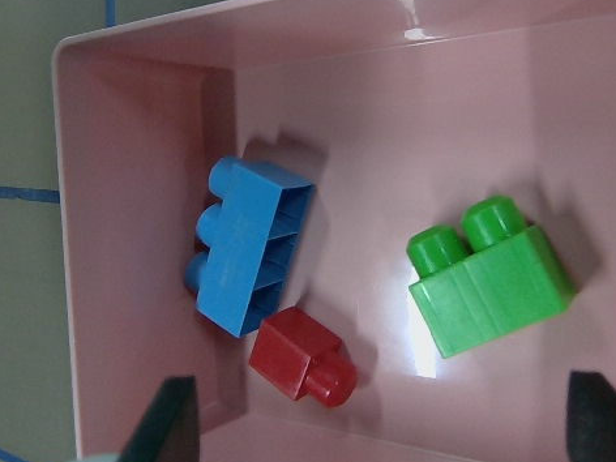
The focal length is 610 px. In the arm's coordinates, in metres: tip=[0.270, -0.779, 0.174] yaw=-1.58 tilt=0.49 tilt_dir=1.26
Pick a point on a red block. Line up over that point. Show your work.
Red block: pixel (295, 354)
Spot straight below the gripper: (495, 296)
Gap right in the picture ≈ -0.112 m
Gap up in the picture ≈ -0.039 m
Picture right, in the arm's axes = (cos(yaw), sin(yaw)) = (cos(-1.58), sin(-1.58)) = (-0.009, -1.000)
Picture up, in the arm's axes = (-sin(yaw), cos(yaw)) = (1.000, -0.009)
Move = gap right × picture right + gap up × picture up = -0.112 × (-0.009, -1.000) + (-0.039) × (1.000, -0.009) = (-0.038, 0.112) m
Goal = tip + move = (0.270, -0.779) + (-0.038, 0.112) = (0.232, -0.667) m
Length of the move = √((-0.038)² + 0.112²) = 0.118 m
Lined up before moving (within 0.02 m)? 0.118 ≥ 0.02, so no
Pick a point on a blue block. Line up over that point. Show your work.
Blue block: pixel (248, 230)
Spot straight below the gripper: (495, 296)
Gap right in the picture ≈ -0.135 m
Gap up in the picture ≈ 0.030 m
Picture right, in the arm's axes = (cos(yaw), sin(yaw)) = (cos(-1.58), sin(-1.58)) = (-0.009, -1.000)
Picture up, in the arm's axes = (-sin(yaw), cos(yaw)) = (1.000, -0.009)
Move = gap right × picture right + gap up × picture up = -0.135 × (-0.009, -1.000) + 0.030 × (1.000, -0.009) = (0.031, 0.135) m
Goal = tip + move = (0.270, -0.779) + (0.031, 0.135) = (0.301, -0.644) m
Length of the move = √(0.031² + 0.135²) = 0.139 m
Lined up before moving (within 0.02 m)? 0.139 ≥ 0.02, so no
